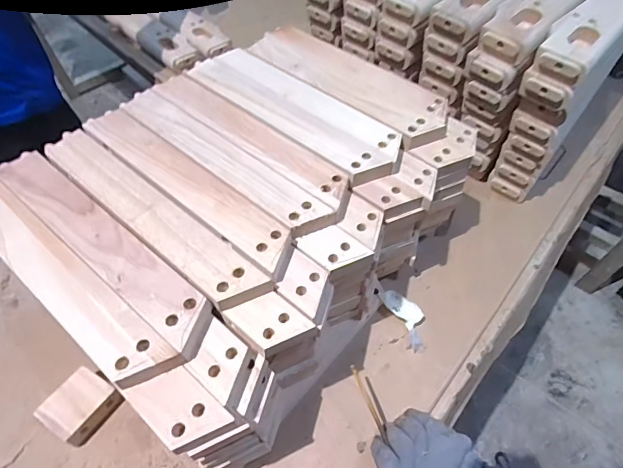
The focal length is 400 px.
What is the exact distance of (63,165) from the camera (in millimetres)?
434

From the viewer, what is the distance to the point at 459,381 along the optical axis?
47.9cm

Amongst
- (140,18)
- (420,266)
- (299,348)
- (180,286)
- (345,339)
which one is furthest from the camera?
(140,18)

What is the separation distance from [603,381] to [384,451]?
1.19 meters

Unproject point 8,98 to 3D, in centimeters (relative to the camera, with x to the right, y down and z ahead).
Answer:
(-53.7, -24.2, 76.9)

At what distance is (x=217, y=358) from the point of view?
32.9 centimetres

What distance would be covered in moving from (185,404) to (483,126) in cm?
51.7

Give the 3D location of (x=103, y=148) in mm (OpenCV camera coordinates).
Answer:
(-218, -91, 446)

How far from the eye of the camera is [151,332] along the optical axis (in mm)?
324

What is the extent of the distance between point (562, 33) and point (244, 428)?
569 millimetres

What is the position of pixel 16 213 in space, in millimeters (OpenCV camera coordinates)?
(-274, -19, 401)

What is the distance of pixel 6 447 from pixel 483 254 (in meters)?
0.63

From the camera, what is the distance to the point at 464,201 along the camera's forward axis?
0.62m

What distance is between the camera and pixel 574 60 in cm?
44.0

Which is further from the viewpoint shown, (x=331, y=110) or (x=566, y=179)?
(x=566, y=179)

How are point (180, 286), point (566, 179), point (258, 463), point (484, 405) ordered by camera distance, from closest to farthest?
point (180, 286)
point (258, 463)
point (566, 179)
point (484, 405)

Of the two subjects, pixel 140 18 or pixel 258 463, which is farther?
pixel 140 18

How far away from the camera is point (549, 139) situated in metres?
0.52

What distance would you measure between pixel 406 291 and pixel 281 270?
0.799ft

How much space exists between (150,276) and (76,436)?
233 millimetres

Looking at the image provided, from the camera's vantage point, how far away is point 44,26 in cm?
215.8

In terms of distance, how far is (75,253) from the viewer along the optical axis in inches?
14.56

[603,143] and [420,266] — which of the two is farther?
[603,143]
